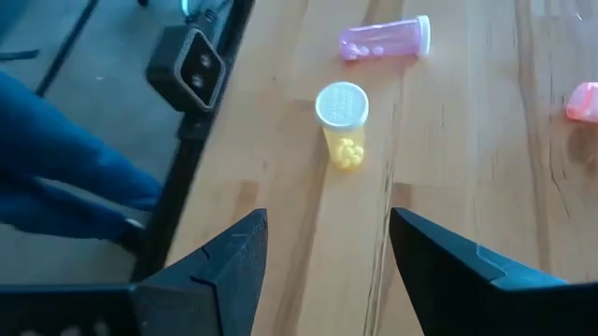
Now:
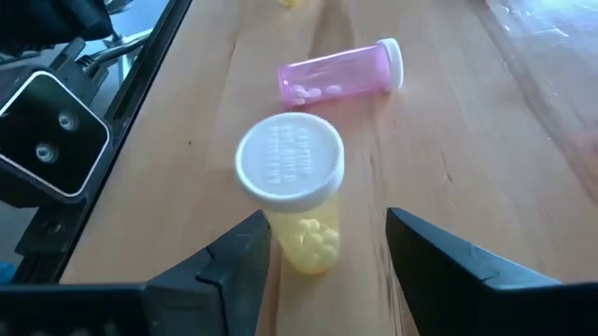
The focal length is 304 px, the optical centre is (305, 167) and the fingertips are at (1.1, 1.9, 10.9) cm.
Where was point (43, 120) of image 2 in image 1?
[195, 60]
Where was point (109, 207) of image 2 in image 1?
[225, 117]
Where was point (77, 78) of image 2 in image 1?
[204, 27]
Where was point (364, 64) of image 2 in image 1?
[403, 35]
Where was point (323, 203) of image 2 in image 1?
[355, 132]
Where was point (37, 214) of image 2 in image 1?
[185, 116]
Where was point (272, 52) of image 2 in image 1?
[336, 10]
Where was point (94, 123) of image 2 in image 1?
[217, 62]
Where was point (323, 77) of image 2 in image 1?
[372, 41]
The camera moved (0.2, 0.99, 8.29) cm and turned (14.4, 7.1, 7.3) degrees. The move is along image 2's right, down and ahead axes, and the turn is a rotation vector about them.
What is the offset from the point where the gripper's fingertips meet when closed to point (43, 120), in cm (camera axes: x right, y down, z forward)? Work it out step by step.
In image 1: (195, 60)
Lens distortion: small
With the camera's turn undone = (195, 60) rotated by (-14.4, -7.1, -7.3) degrees = (149, 154)
Shift in x = 149 - 43 = 106 px
Pixels from centre = 149 - 305 = -156 px
Depth = (focal length * move right - pixels from centre * move ahead) / shift = (304 * 0.2 - (-156) * 8.29) / 106 = (60.8 - (-1293.24)) / 106 = 1354.04 / 106 = 12.8 cm
Right of the camera ≈ -11.2 cm
Down from the camera ≈ -2.0 cm
From the fingertips = (right, down, depth) - fingertips = (-11.2, -2.0, 12.8) - (1.1, 1.9, 10.9) = (-12.3, -3.9, 1.9) cm
Between the fingers? no
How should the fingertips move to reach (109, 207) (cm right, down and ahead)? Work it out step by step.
In image 1: (225, 117)
Lens distortion: small
With the camera's turn undone = (225, 117) rotated by (-14.4, -7.1, -7.3) degrees = (183, 207)
Shift in x = 183 - 109 = 74 px
Pixels from centre = 183 - 305 = -122 px
Depth = (focal length * move right - pixels from centre * move ahead) / shift = (304 * 0.2 - (-122) * 8.29) / 74 = (60.8 - (-1011.38)) / 74 = 1072.18 / 74 = 14.5 cm
Right of the camera = (x - centre x) * depth / focal length = (109 - 305) * 14.5 / 304 = -9.3 cm
Down from the camera = (y - centre y) * depth / focal length = (207 - 167) * 14.5 / 304 = 1.9 cm
From the fingertips = (right, down, depth) - fingertips = (-9.3, 1.9, 14.5) - (1.1, 1.9, 10.9) = (-10.4, 0.0, 3.6) cm
Between the fingers? no
